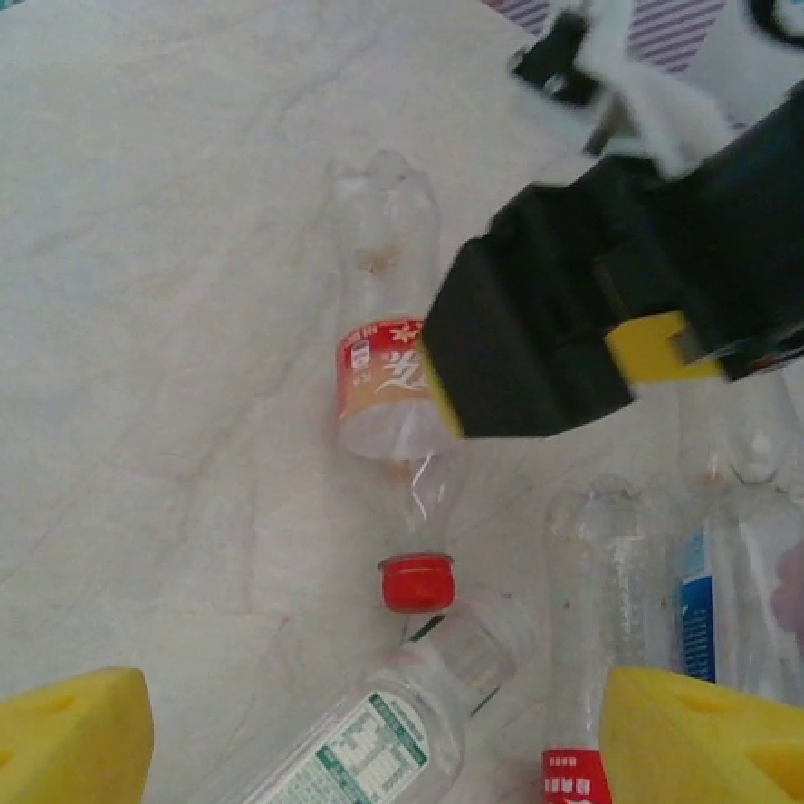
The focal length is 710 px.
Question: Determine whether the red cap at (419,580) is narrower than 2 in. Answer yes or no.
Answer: Yes

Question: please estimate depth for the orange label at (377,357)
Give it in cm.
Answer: 32.1 cm

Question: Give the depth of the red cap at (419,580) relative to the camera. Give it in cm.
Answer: 29.3 cm

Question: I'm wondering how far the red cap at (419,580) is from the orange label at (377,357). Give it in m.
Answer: 0.100 m

